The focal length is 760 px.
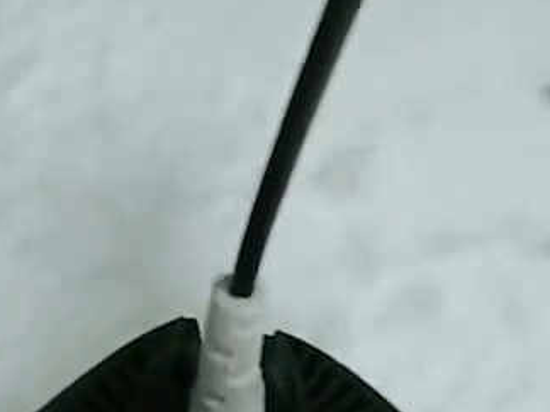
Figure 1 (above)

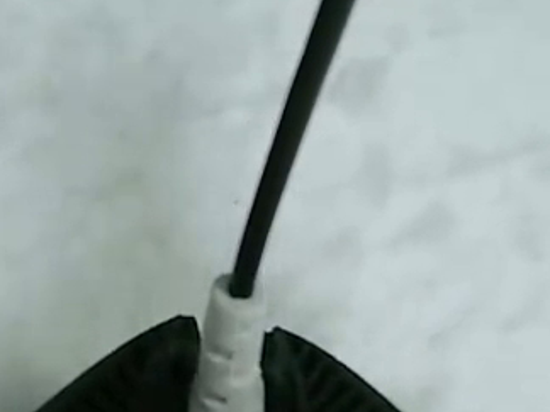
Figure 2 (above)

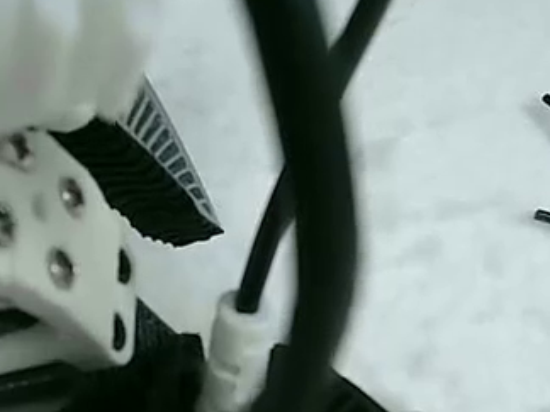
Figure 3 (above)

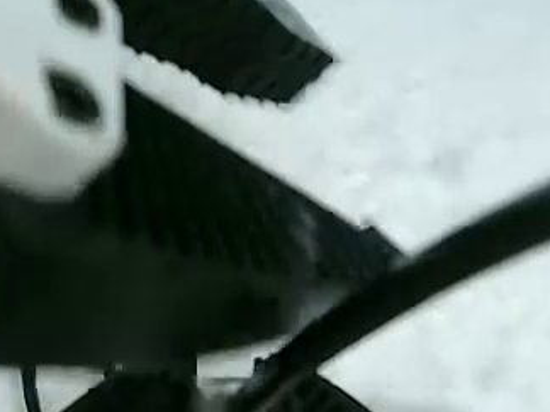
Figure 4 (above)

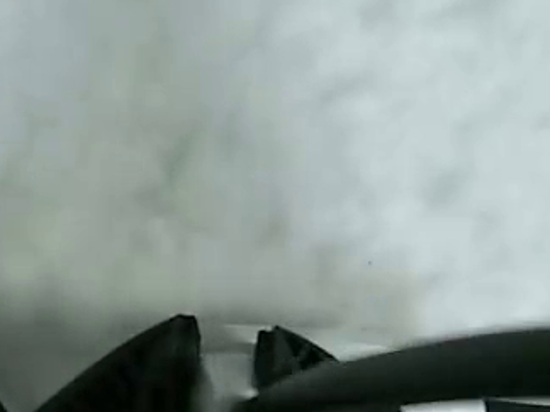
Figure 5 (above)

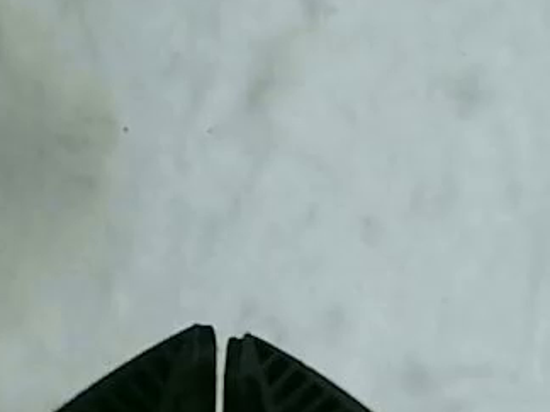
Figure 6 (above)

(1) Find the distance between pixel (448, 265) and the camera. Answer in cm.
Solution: From where the picture was taken, pixel (448, 265) is about 20.6 cm away.
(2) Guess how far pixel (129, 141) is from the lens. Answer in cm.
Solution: Pixel (129, 141) sits 20.1 cm from the camera.
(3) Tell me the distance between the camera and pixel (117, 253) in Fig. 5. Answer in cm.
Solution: The distance from the camera to pixel (117, 253) in Fig. 5 is 14.6 cm.
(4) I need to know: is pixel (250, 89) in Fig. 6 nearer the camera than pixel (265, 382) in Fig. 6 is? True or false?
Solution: false
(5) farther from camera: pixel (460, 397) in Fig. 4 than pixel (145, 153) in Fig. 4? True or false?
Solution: true
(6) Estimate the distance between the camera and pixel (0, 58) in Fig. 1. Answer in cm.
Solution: The distance from the camera to pixel (0, 58) in Fig. 1 is 23.1 cm.
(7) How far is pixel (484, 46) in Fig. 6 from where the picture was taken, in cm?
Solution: The camera's distance to pixel (484, 46) in Fig. 6 comes out to 20.7 cm.
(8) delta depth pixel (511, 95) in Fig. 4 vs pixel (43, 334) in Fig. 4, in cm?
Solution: The difference in camera distance, pixel (511, 95) in Fig. 4 minus pixel (43, 334) in Fig. 4, is 23.0 cm.
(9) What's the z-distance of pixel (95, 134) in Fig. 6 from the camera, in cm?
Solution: By my estimate, pixel (95, 134) in Fig. 6 is 20.0 cm from the camera.
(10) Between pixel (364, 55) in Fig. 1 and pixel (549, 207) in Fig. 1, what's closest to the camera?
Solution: Pixel (364, 55) in Fig. 1 and pixel (549, 207) in Fig. 1 differ in depth, and the closer of them is pixel (549, 207) in Fig. 1.
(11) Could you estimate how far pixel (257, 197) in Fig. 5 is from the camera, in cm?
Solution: Relative to the camera, pixel (257, 197) in Fig. 5 sits at a depth of 14.9 cm.
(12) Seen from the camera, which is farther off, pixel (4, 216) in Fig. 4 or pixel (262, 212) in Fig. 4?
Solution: Depth comparison of pixel (4, 216) in Fig. 4 and pixel (262, 212) in Fig. 4: the farther is pixel (262, 212) in Fig. 4.
